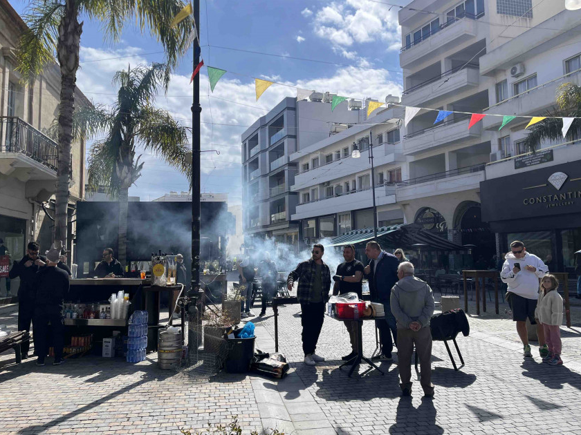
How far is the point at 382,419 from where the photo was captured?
4559 millimetres

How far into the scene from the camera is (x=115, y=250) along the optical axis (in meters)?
16.8

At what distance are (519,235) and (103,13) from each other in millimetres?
19277

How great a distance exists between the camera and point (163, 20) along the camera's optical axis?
432 inches

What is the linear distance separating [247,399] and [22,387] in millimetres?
2833

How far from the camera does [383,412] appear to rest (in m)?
4.76

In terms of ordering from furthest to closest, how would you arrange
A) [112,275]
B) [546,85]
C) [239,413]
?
[546,85]
[112,275]
[239,413]

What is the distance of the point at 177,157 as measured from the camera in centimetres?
1696

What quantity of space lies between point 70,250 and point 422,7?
2480 cm

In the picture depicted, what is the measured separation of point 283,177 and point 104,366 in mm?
47705

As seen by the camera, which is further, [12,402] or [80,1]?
[80,1]

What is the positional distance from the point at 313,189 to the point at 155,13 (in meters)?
34.4

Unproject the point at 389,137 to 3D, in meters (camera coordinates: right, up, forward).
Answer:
(7.51, 6.04, 34.16)

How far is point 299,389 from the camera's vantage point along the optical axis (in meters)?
5.64

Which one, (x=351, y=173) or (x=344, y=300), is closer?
(x=344, y=300)

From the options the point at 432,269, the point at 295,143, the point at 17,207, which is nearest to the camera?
the point at 17,207

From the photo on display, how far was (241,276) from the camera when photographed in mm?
13332

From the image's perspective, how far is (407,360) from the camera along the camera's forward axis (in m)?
5.34

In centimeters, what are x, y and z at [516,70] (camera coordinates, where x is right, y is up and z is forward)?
(1089, 712, 2173)

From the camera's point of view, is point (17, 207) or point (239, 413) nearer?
point (239, 413)

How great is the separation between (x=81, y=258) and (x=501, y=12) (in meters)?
24.7

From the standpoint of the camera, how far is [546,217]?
63.4ft

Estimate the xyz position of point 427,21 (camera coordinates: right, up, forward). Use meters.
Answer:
(8.80, 12.61, 28.92)
